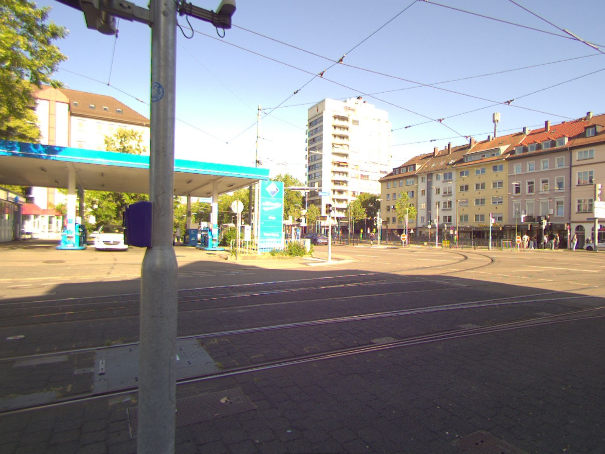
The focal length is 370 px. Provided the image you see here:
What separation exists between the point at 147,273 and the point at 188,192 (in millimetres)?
23027

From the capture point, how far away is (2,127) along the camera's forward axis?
47727 millimetres

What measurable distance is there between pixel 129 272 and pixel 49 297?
234 inches

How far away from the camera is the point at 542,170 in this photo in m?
56.3

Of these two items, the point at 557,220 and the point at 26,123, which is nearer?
the point at 26,123

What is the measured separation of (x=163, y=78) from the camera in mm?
1715

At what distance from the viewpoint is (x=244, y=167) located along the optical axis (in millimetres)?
23646

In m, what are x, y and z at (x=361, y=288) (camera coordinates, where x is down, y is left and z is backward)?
(1.39, -1.39, -8.68)

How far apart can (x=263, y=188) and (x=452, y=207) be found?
60630 millimetres

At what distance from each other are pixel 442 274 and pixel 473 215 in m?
62.6

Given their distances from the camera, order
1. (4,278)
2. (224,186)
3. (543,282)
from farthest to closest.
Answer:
(224,186)
(4,278)
(543,282)

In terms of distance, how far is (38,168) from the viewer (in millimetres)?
23621

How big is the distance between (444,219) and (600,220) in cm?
2721

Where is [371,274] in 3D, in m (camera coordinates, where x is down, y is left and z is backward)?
(1.42, -2.17, -11.49)

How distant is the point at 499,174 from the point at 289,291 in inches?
2572

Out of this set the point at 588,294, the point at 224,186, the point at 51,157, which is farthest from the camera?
the point at 224,186

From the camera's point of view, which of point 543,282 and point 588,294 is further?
point 543,282

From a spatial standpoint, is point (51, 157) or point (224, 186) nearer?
point (51, 157)

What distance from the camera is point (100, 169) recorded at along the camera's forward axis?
2352cm

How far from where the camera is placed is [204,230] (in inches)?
1035

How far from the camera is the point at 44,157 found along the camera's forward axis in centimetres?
1968

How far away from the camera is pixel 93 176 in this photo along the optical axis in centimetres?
2697

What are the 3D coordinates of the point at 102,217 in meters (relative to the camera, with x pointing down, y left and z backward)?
(-1.14, 25.85, -49.63)
